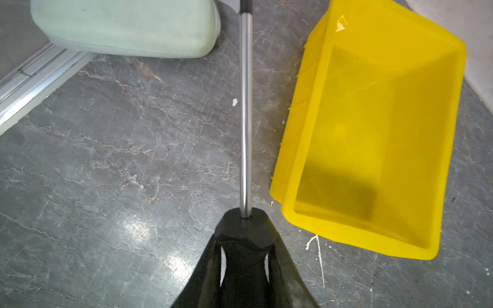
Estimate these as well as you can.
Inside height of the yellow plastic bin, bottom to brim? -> 0.071 m
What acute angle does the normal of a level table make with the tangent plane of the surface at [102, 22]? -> 79 deg
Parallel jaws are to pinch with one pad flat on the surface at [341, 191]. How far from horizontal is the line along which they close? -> 90 deg
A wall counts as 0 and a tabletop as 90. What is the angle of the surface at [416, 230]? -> 4 deg
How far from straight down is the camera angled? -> 10 deg
